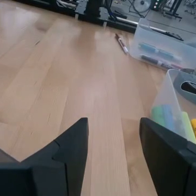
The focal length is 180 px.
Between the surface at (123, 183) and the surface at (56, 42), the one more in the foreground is the surface at (123, 183).
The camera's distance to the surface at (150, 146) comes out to 9 centimetres.
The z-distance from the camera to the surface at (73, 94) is 31 centimetres.
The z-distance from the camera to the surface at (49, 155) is 6 centimetres.
